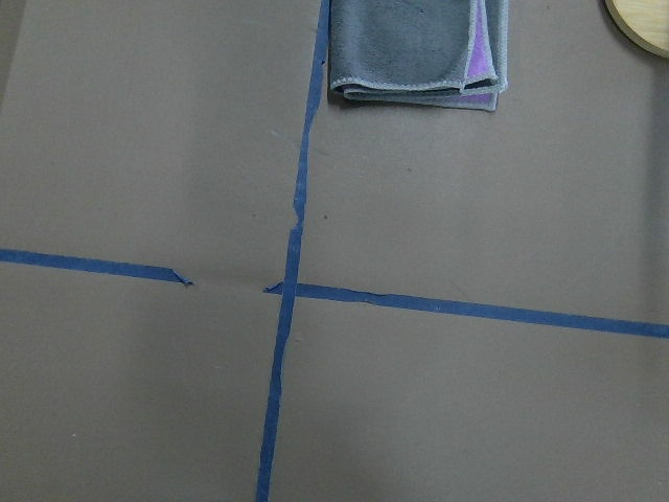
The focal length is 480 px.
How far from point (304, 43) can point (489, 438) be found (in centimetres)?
33.3

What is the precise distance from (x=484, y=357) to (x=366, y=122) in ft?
0.655

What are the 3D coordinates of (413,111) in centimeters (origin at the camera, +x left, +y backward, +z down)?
(-6.0, -37.6, -10.7)

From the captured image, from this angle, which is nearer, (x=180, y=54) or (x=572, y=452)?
(x=572, y=452)

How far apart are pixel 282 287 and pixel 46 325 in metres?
0.181

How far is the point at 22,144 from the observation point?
14.76 inches

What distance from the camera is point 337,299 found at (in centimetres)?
36.5

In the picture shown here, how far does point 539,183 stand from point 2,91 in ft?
1.395

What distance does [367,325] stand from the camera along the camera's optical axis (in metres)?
0.364

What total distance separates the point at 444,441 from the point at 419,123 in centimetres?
24.1

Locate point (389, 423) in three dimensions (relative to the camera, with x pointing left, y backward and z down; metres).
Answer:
(-0.040, -0.358, 0.129)

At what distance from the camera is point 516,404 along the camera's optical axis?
359mm

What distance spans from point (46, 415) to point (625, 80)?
0.512 metres

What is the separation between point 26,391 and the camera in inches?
14.20

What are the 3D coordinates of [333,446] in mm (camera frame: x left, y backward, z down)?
(1, -357, 145)

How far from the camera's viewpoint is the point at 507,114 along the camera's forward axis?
376 millimetres

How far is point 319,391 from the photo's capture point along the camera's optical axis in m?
0.360

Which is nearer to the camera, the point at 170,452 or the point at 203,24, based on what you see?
the point at 170,452

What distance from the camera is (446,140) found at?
14.74 inches

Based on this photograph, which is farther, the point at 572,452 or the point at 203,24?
the point at 203,24

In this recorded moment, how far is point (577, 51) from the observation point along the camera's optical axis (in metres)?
0.379
